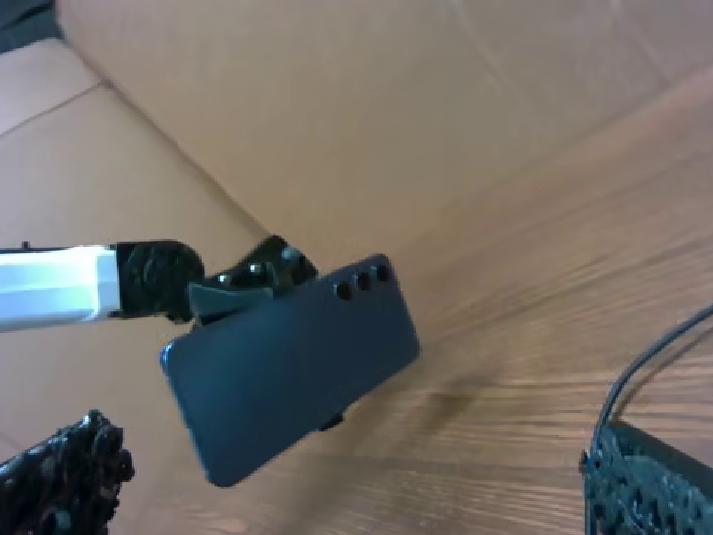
Let me check the distance from point (150, 112) to point (379, 78). Answer in m.
~0.612m.
Tell me how far into the scene point (147, 462) sits, measured from the camera. Answer in m.
~0.924m.
which one closer to camera, point (557, 88) or point (150, 112)?
Point (557, 88).
Depth to point (57, 281), please. Answer in m.
~0.350m.
distance camera point (626, 372)
Answer in m.
~0.302m.
